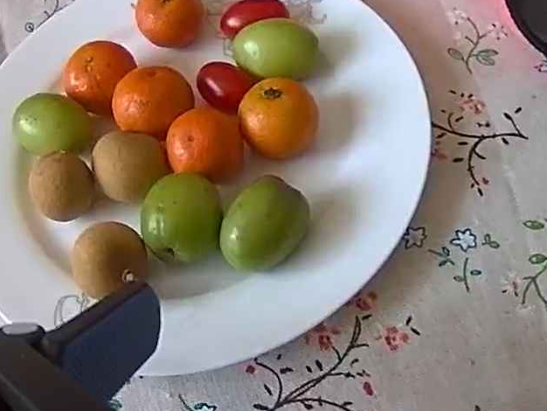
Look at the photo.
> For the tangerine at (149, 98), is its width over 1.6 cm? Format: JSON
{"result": true}
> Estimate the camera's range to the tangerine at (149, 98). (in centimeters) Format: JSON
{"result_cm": 25}
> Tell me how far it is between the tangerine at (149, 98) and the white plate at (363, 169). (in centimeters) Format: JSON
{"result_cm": 9}
